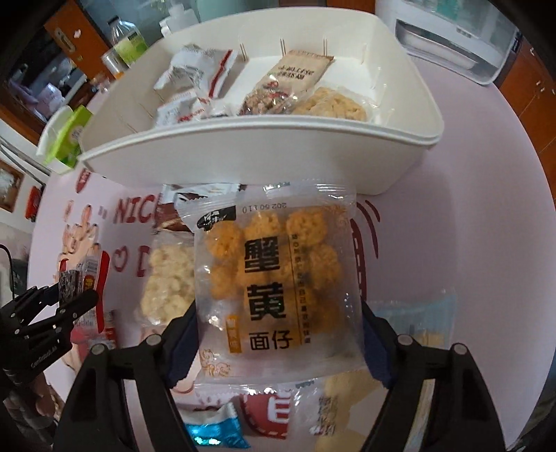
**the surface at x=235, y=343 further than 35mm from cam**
yes

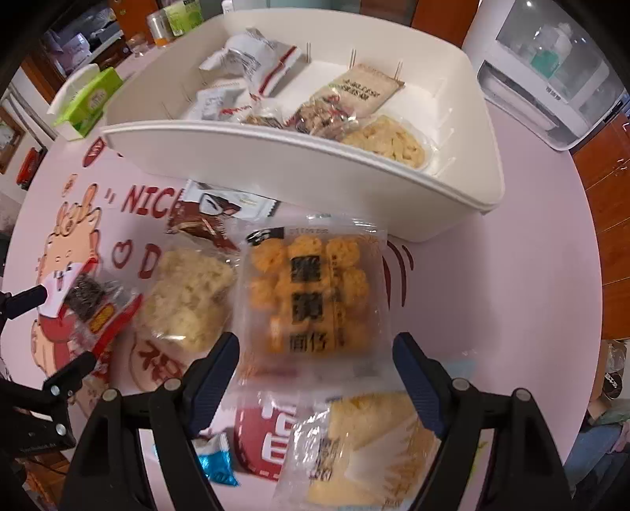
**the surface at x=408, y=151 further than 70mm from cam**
yes

